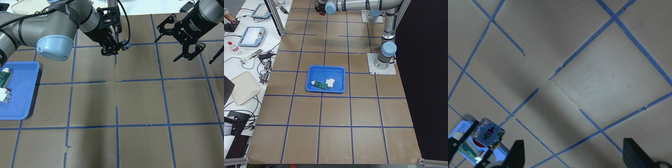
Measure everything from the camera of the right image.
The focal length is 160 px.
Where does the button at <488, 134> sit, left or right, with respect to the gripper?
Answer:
Aligning the TCP with the button at <488, 134> requires a shift to the left.
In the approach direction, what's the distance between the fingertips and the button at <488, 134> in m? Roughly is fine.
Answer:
Along the gripper's pointing direction, the button at <488, 134> lies ahead of the fingertips by 0.07 metres.
